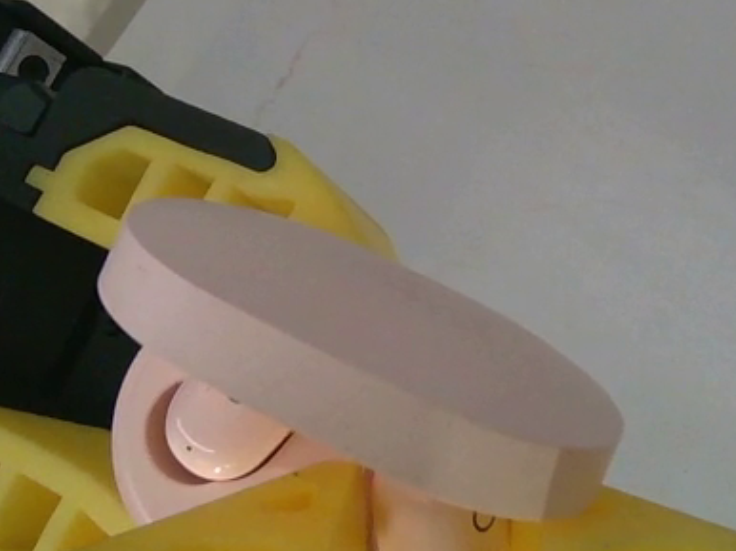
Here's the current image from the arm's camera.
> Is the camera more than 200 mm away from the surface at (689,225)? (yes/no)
Yes
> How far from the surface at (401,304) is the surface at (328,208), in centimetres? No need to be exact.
4 cm
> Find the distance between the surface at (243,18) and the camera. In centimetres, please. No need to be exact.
60 cm
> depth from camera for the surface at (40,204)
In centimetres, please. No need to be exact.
12 cm
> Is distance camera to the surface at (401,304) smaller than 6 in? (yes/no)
Yes
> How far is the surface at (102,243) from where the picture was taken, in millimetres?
118 mm
